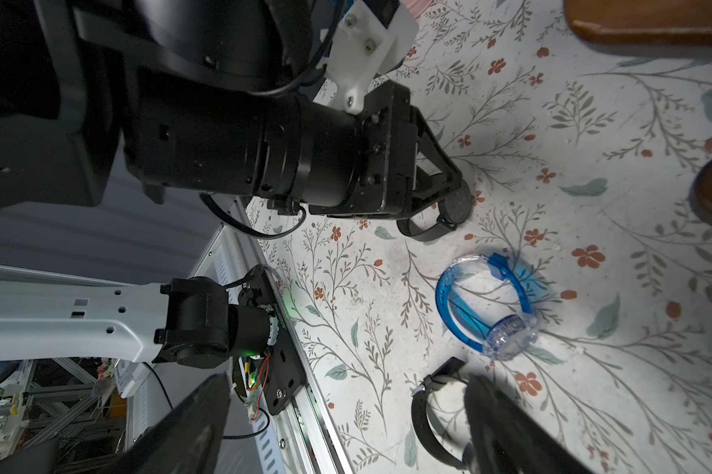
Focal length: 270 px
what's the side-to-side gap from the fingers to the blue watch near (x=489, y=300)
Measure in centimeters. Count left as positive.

-11.6

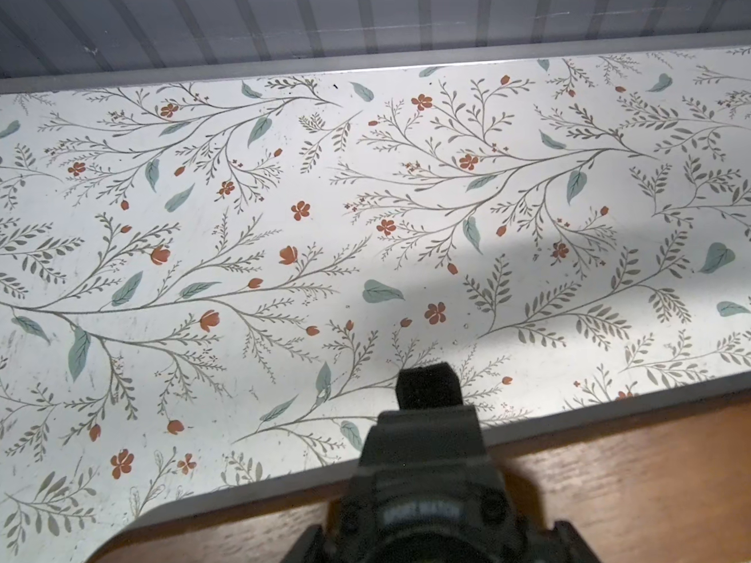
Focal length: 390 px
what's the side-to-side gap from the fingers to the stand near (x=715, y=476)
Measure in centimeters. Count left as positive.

-7.4

